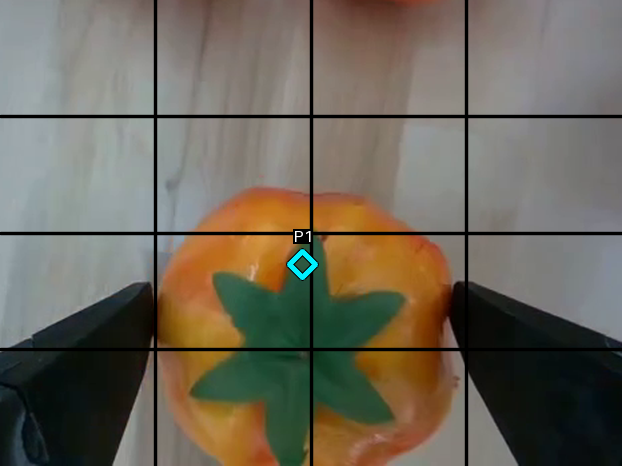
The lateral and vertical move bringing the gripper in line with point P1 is 0.1in to the left and 0.7in up.
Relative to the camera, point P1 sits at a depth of 3.7in.
